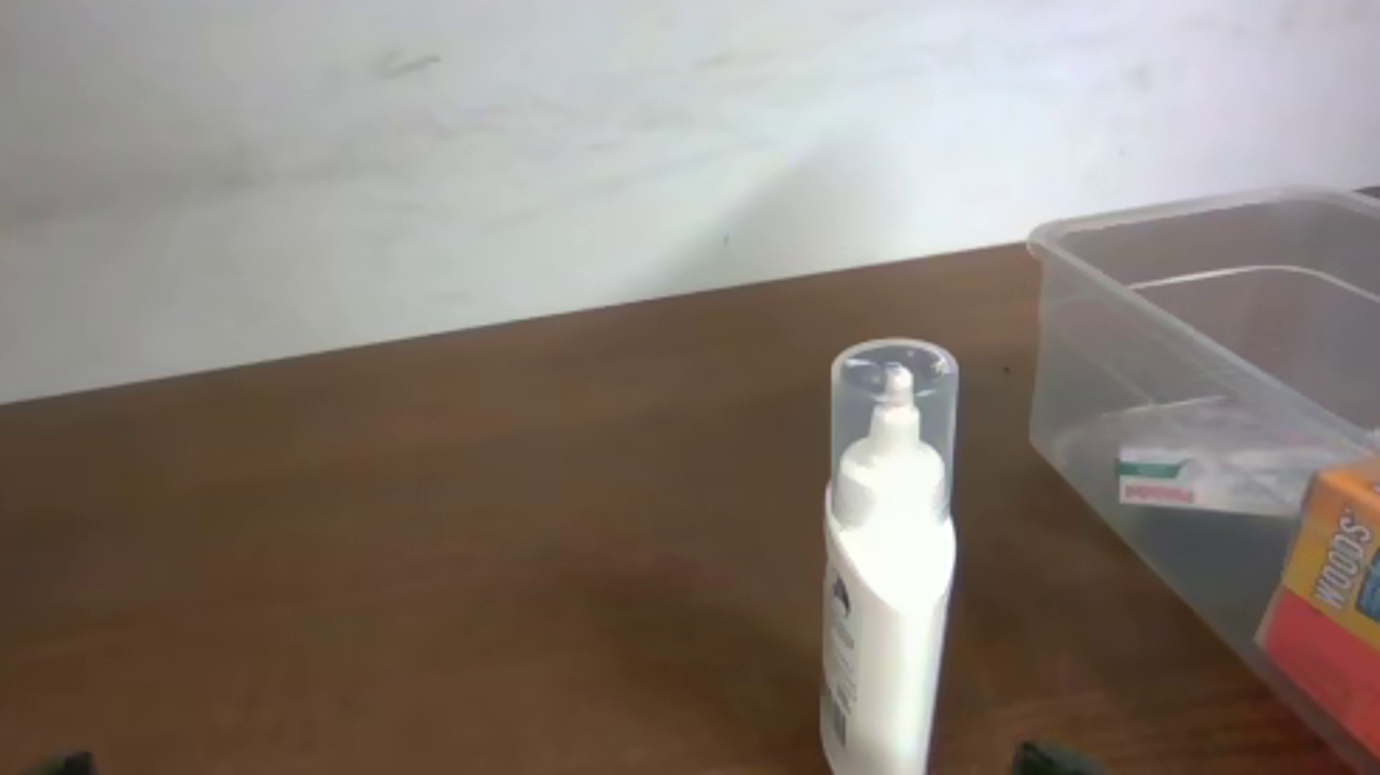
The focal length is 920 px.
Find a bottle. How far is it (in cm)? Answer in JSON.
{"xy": [889, 535], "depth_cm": 22.5}
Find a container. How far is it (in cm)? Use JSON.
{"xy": [1254, 312], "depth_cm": 40.3}
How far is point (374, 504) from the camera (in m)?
0.46
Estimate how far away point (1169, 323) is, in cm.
30.8
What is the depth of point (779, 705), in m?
0.32
